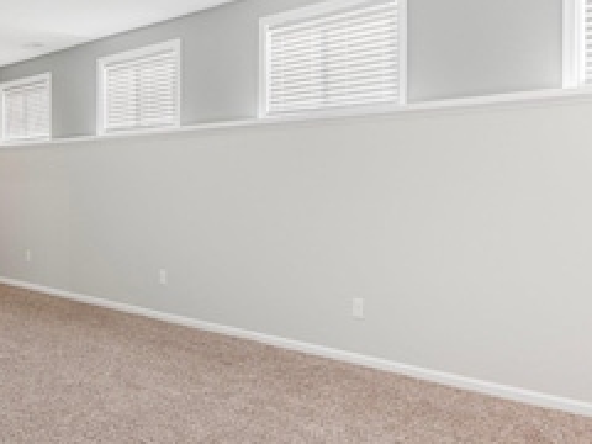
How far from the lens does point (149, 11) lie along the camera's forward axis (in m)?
5.88

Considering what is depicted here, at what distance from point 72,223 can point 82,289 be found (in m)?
0.73

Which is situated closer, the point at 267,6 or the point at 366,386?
the point at 366,386

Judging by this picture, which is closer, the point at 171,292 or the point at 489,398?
the point at 489,398

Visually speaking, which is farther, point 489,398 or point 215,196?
point 215,196

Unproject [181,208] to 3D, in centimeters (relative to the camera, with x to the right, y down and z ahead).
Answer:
(-106, -13, 612)

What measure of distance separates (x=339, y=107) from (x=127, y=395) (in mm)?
2551

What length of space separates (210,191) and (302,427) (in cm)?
269

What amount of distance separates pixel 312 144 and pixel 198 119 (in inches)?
52.6

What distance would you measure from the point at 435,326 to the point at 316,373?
814 millimetres

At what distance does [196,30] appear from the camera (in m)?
6.04

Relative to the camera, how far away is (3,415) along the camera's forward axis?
3505mm

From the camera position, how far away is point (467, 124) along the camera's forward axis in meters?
4.50

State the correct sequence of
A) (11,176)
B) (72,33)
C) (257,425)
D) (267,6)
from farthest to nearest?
(11,176) > (72,33) > (267,6) > (257,425)

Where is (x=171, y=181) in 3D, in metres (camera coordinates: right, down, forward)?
(-1.17, -0.38, 6.18)

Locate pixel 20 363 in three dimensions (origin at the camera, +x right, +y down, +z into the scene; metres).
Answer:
(-1.91, 0.98, 4.54)

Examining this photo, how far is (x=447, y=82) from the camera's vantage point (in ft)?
15.1

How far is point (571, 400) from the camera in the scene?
421 cm

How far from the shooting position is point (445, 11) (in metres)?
4.58

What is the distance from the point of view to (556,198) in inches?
165

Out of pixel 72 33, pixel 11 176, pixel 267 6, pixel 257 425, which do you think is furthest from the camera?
pixel 11 176

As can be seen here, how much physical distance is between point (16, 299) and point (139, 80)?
8.86 feet

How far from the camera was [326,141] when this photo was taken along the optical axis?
511 centimetres
